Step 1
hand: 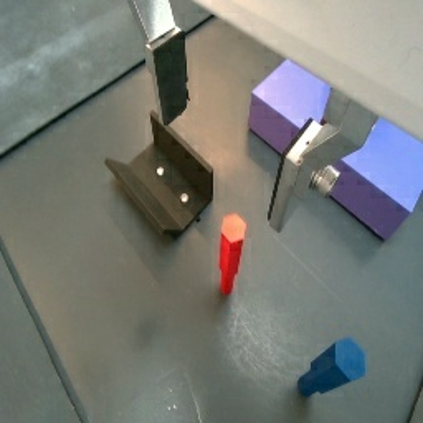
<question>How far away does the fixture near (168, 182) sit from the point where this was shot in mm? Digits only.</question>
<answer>366</answer>
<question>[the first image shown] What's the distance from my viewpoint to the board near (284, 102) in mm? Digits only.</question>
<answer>368</answer>
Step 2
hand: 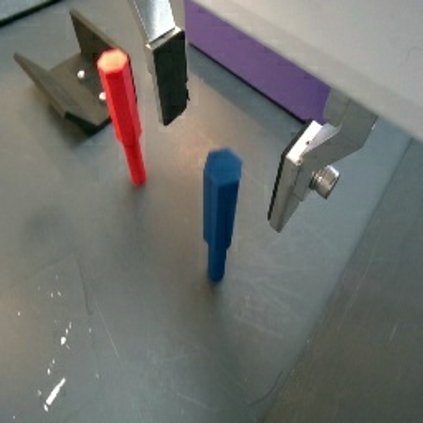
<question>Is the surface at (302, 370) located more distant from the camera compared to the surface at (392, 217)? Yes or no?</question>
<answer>no</answer>
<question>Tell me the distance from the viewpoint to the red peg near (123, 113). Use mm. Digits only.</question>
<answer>206</answer>
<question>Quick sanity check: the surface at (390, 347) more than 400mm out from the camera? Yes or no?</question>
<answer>no</answer>
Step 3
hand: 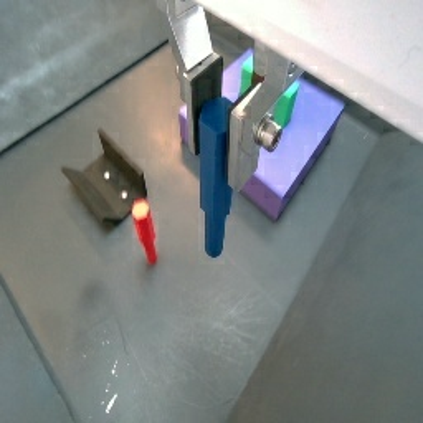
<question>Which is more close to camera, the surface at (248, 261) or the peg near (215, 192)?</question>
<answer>peg near (215, 192)</answer>
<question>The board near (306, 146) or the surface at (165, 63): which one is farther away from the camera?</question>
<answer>surface at (165, 63)</answer>
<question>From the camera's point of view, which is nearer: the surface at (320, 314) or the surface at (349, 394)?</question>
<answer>surface at (349, 394)</answer>
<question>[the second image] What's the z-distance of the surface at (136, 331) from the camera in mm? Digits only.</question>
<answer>201</answer>
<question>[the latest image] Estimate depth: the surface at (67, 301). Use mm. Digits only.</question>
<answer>375</answer>
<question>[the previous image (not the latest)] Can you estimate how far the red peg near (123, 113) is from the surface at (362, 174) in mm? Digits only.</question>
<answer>248</answer>
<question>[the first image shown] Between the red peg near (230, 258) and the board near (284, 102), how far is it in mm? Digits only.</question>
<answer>218</answer>
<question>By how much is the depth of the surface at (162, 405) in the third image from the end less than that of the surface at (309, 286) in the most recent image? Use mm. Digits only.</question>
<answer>116</answer>
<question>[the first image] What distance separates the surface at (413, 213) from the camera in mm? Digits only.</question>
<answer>352</answer>
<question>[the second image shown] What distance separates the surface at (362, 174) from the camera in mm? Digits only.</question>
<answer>277</answer>
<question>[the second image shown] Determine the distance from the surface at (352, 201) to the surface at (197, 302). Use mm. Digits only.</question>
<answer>176</answer>
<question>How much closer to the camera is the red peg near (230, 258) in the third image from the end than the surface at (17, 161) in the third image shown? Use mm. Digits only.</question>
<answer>260</answer>
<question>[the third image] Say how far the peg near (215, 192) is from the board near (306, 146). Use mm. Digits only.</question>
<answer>349</answer>
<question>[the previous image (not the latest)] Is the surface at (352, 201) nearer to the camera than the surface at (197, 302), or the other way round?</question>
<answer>surface at (197, 302)</answer>
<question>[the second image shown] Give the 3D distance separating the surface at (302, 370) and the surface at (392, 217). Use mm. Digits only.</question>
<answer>134</answer>
